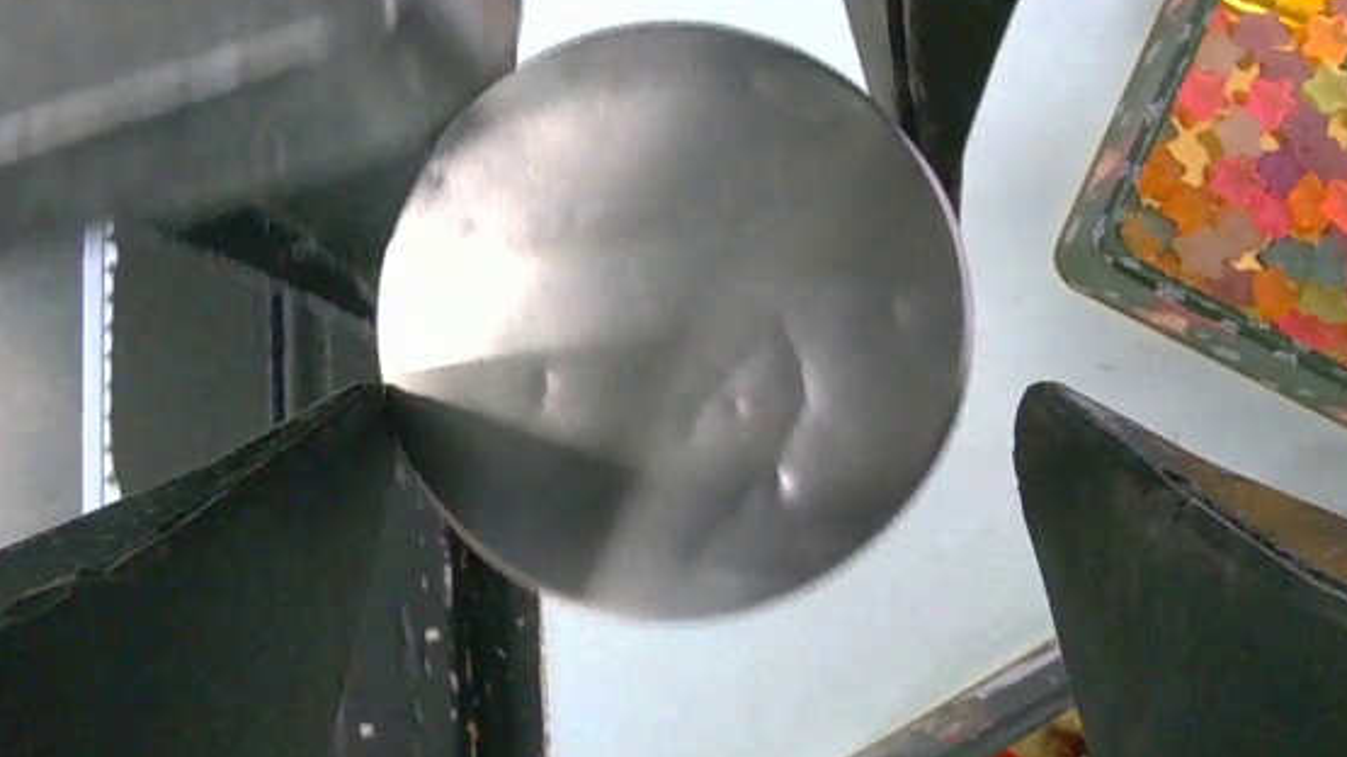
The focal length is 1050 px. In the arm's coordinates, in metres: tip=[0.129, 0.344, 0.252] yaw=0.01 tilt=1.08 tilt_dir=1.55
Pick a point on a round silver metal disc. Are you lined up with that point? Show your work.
Round silver metal disc: at (671, 306)
Going straight down, the gripper lands at: (700, 403)
Gap right in the picture ≈ -0.004 m
Gap up in the picture ≈ 0.012 m
Picture right, in the arm's axes = (cos(yaw), sin(yaw)) = (cos(0.01), sin(0.01)) = (1.000, 0.010)
Picture up, in the arm's axes = (-sin(yaw), cos(yaw)) = (-0.010, 1.000)
Move = gap right × picture right + gap up × picture up = -0.004 × (1.000, 0.010) + 0.012 × (-0.010, 1.000) = (-0.004, 0.012) m
New position = tip + move = (0.129, 0.344) + (-0.004, 0.012) = (0.125, 0.356) m
Length of the move = √((-0.004)² + 0.012²) = 0.013 m
Lined up (within 0.02 m)? 0.013 < 0.02, so yes
